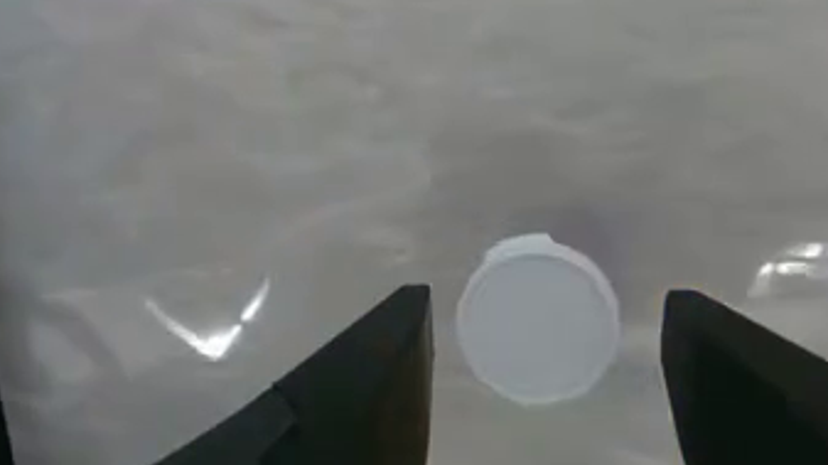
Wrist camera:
How far ahead of your fingertips is the white-capped bottle located at (534, 318), counting only the way the gripper faces?
~2.5 centimetres
Is the gripper lined up with the white-capped bottle located at (534, 318) to within 2.8 centimetres? Answer yes or no.
yes
